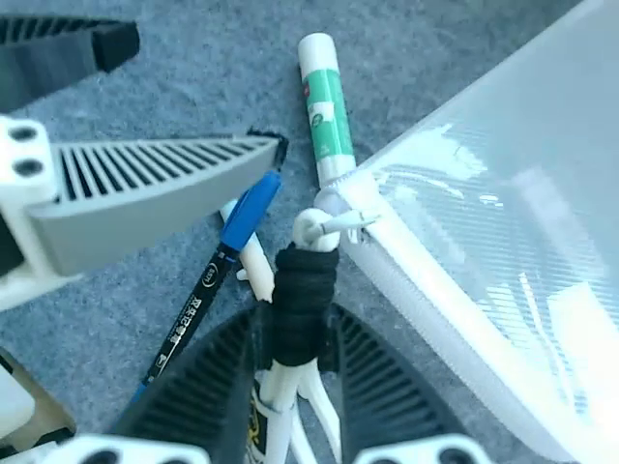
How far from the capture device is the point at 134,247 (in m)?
0.106

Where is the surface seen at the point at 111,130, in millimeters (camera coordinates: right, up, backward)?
(-117, 57, -245)

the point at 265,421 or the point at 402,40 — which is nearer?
the point at 265,421

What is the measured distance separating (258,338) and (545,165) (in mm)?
182

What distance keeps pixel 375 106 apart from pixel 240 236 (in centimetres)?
10.4

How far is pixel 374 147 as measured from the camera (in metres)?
0.233

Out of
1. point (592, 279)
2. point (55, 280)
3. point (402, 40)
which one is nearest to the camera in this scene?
point (55, 280)

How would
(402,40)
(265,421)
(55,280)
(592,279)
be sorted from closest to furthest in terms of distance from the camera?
(55,280), (265,421), (592,279), (402,40)

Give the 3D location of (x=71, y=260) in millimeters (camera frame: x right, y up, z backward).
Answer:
(-56, -6, -99)

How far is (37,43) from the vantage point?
125mm

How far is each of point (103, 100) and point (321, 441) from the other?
217 mm

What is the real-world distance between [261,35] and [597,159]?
19.4cm

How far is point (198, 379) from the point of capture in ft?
0.305

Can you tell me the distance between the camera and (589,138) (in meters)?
0.227

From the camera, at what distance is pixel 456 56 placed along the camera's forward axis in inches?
9.56

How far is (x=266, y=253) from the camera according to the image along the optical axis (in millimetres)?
223

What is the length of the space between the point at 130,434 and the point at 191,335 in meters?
0.133

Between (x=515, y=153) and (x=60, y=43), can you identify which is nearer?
(x=60, y=43)

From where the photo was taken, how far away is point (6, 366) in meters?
0.205

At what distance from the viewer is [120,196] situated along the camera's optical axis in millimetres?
97

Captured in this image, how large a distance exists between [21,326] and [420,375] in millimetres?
213

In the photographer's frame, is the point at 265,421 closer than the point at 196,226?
Yes

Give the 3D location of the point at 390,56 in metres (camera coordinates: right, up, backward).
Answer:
(0.039, 0.099, -0.246)
